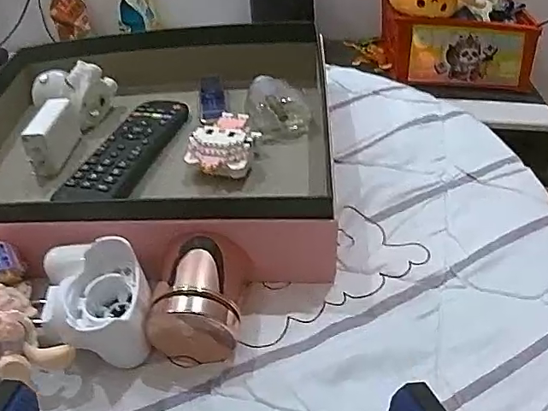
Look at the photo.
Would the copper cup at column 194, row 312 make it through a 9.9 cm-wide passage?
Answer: Yes
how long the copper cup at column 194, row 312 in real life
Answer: Approximately 6.7 cm
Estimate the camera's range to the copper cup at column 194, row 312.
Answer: Approximately 24.3 cm
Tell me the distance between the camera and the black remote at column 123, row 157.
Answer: Approximately 36.6 cm
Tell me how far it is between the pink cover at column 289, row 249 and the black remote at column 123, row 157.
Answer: Approximately 15.2 cm
